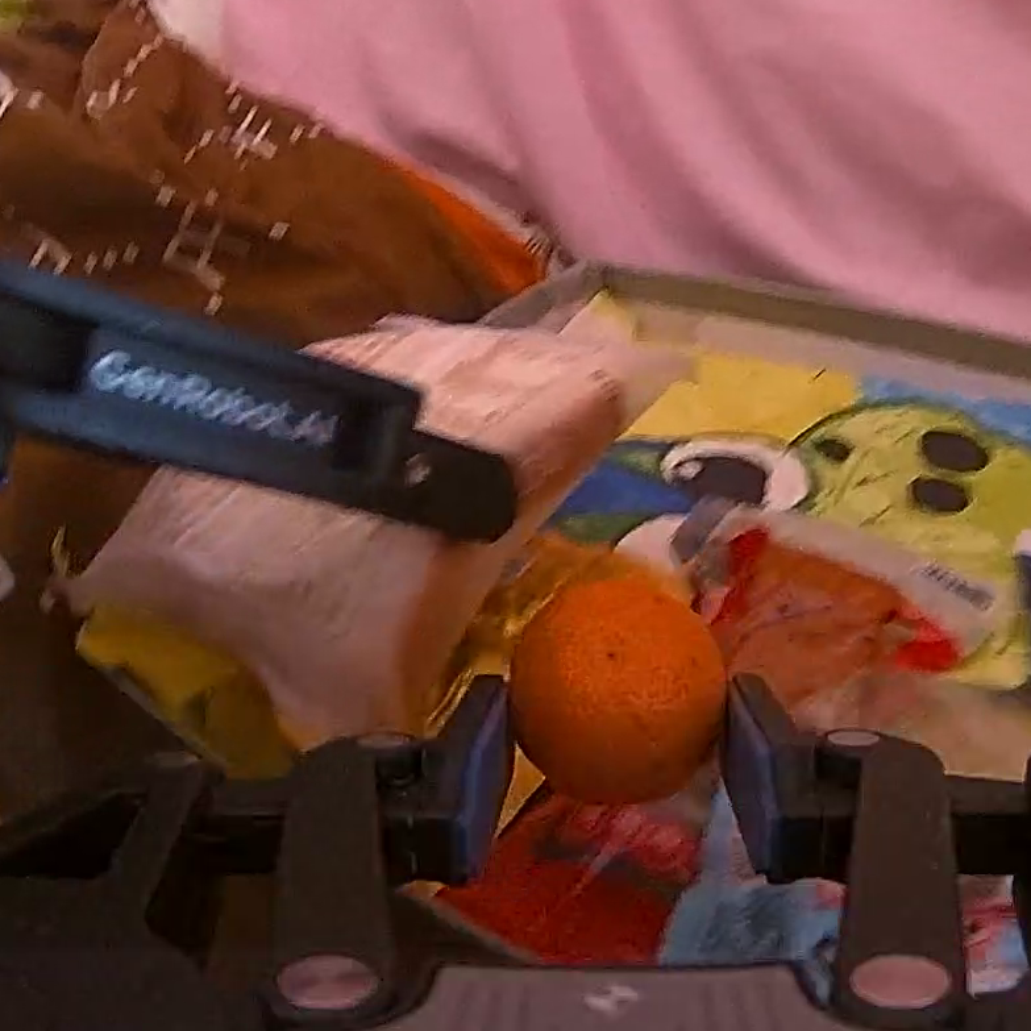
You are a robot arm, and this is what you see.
the small orange real width (metres) = 0.029
the small orange depth value (metres) = 0.128
